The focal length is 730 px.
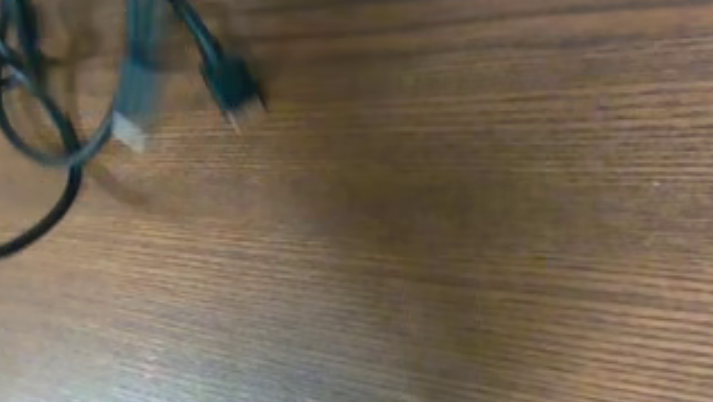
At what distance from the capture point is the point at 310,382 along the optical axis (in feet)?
0.765

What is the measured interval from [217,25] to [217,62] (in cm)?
1.7

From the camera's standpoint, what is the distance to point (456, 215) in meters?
0.219

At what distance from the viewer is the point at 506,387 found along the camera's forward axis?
0.203 m

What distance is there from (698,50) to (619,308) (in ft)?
0.219

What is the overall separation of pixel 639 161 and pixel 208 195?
5.74 inches

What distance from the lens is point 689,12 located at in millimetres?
198

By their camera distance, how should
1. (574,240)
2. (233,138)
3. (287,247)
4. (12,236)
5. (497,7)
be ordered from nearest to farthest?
(574,240), (497,7), (287,247), (233,138), (12,236)

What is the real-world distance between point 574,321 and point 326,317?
7.6 centimetres

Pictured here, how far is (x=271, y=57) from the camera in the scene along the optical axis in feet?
0.875

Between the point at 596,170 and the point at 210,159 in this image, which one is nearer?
the point at 596,170

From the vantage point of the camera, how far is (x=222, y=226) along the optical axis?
26.4 centimetres

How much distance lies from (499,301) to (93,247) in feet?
0.574

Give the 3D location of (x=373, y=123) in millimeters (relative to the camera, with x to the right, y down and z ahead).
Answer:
(5, -25, 239)

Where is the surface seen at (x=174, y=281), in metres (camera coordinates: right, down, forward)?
(-0.069, 0.030, 0.271)

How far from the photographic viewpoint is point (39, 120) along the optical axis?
0.333 m

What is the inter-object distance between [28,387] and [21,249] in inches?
2.52

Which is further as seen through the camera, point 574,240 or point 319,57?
point 319,57

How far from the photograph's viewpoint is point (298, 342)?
238 mm

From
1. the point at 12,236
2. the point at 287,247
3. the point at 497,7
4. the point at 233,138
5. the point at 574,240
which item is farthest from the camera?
the point at 12,236

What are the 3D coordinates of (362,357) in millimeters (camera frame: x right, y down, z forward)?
(1, 48, 226)

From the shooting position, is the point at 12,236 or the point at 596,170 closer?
the point at 596,170

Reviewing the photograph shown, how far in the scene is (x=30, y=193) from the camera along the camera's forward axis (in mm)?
328
